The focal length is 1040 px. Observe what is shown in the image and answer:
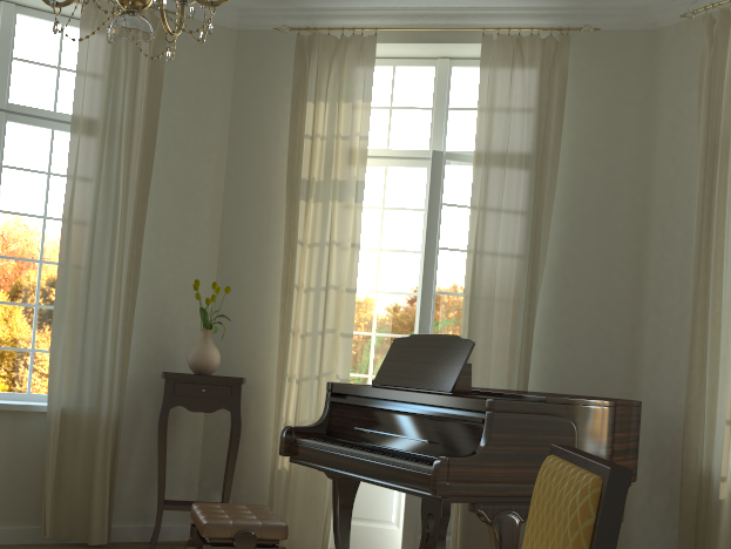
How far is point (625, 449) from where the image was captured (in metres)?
5.28

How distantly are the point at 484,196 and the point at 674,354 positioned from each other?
1496 millimetres

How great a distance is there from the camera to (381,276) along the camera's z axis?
281 inches

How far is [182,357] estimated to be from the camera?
6.99m

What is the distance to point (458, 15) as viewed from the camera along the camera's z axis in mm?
6803

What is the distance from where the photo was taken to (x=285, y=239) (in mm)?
6817

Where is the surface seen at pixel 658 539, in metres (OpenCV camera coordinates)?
(1.72, 1.55, 5.97)

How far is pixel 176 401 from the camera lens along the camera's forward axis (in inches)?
257

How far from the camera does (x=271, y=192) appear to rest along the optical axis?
7.08 metres

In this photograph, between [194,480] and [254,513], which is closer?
[254,513]

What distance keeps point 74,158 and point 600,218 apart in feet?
10.7

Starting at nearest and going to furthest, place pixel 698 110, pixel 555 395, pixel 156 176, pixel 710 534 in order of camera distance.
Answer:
pixel 555 395, pixel 710 534, pixel 698 110, pixel 156 176

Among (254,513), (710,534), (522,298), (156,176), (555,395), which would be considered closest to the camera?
(254,513)

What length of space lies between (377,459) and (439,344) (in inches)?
25.8

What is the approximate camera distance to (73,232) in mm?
6569

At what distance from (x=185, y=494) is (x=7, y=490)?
1142 millimetres

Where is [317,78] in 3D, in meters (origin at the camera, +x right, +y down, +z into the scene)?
(-0.31, -1.27, 6.85)

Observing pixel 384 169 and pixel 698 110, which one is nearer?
pixel 698 110

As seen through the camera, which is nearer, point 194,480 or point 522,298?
point 522,298

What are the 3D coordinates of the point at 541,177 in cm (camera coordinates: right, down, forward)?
(108, -59, 640)

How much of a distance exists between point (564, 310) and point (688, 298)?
0.79 m

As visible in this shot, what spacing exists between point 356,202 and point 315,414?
1.39 meters

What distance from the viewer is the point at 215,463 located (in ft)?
22.9
